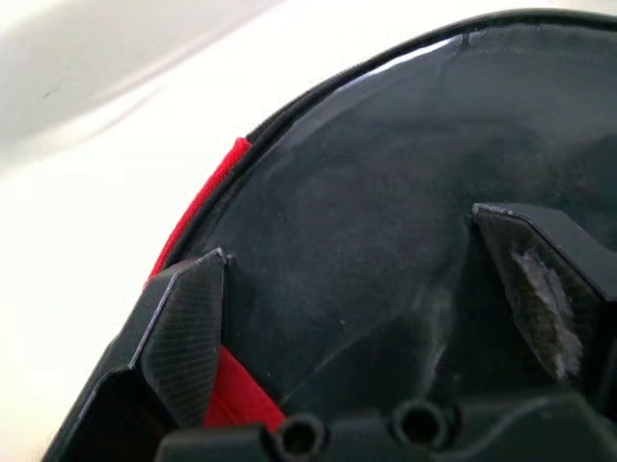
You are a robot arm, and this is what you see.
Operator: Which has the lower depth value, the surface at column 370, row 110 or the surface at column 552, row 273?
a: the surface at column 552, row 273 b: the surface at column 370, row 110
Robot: a: the surface at column 552, row 273
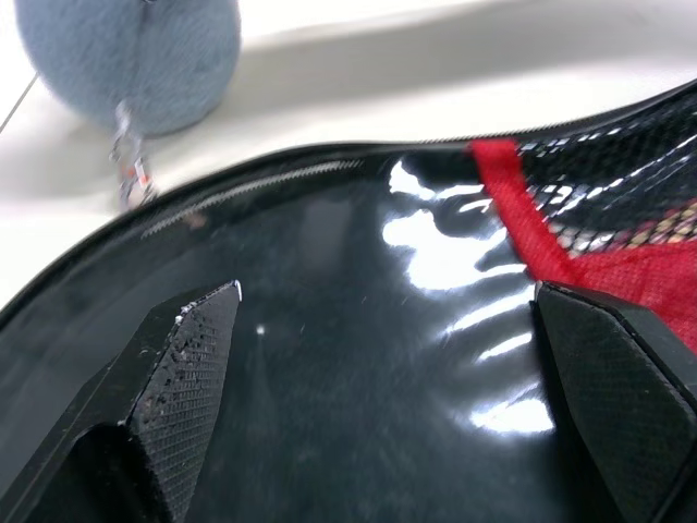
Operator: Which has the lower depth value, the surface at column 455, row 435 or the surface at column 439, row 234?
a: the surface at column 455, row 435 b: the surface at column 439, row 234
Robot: a: the surface at column 455, row 435
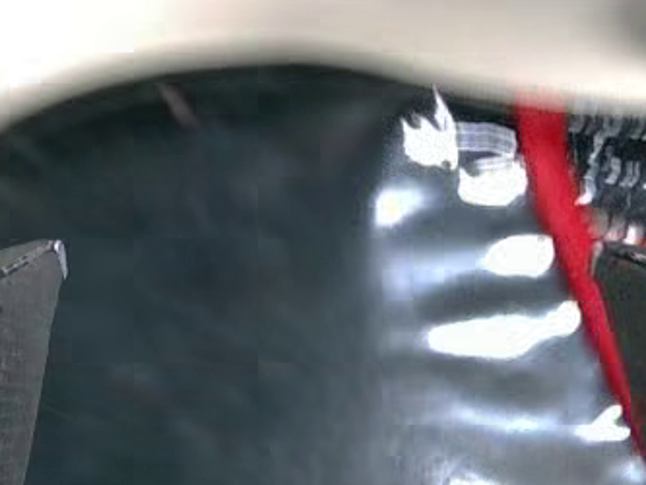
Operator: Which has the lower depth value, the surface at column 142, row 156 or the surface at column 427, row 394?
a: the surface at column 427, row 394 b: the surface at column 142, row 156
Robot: a: the surface at column 427, row 394
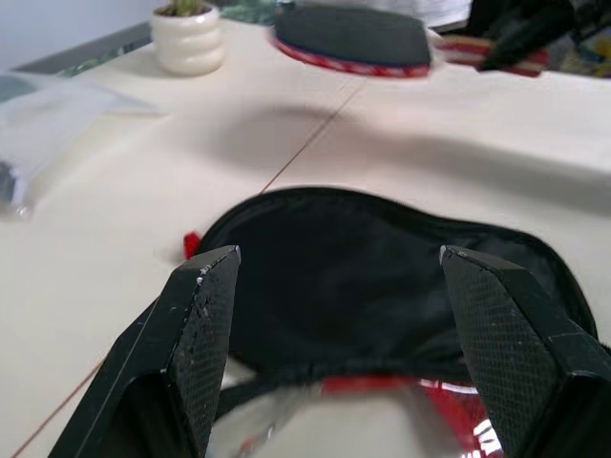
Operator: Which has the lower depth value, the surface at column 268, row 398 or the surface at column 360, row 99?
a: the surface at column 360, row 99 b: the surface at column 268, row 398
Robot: b: the surface at column 268, row 398
